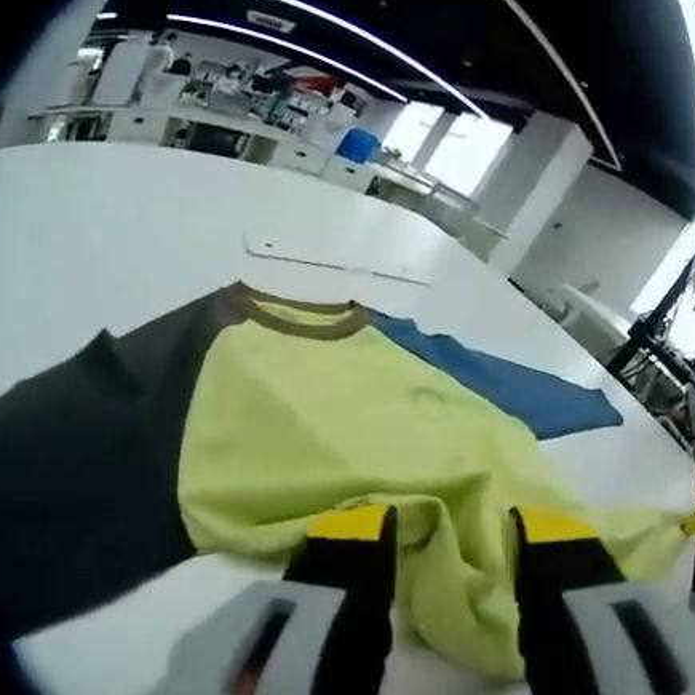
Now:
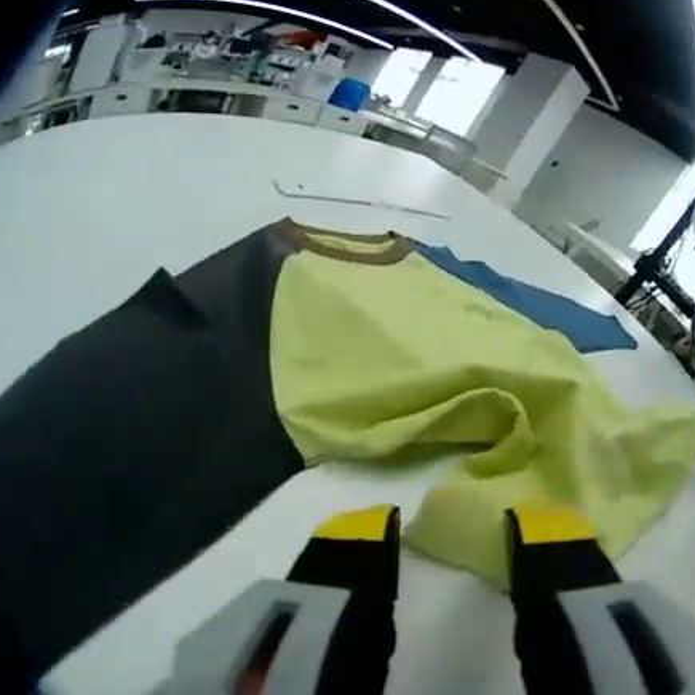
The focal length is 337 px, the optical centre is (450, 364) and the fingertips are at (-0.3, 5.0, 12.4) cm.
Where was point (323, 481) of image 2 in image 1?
[221, 568]
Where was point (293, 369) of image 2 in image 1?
[200, 452]
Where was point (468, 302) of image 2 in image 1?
[418, 385]
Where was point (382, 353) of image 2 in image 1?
[301, 443]
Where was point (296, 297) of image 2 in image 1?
[223, 373]
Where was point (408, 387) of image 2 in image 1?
[313, 486]
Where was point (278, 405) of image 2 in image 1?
[179, 487]
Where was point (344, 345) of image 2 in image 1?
[262, 430]
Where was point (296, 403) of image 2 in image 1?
[193, 489]
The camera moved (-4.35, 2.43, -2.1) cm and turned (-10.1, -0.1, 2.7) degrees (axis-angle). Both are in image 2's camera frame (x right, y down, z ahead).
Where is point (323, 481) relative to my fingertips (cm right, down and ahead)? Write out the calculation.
Match in image 1: (221, 568)
Lens distortion: too large to triangulate
Depth ≈ 13.2 cm
Right of the camera ≈ -5.5 cm
Down from the camera ≈ 5.1 cm
Offset = (right, down, depth) - fingertips = (-5.5, 5.1, 13.2) - (-0.3, 5.0, 12.4) = (-5.2, 0.1, 0.8) cm
Between the fingers? no
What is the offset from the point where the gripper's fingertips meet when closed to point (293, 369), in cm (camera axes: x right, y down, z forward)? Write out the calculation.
Match in image 1: (200, 452)
Lens distortion: too large to triangulate
Depth ≈ 15.4 cm
Right of the camera ≈ -7.8 cm
Down from the camera ≈ 0.3 cm
Offset = (right, down, depth) - fingertips = (-7.8, 0.3, 15.4) - (-0.3, 5.0, 12.4) = (-7.5, -4.7, 3.0) cm
Between the fingers? no
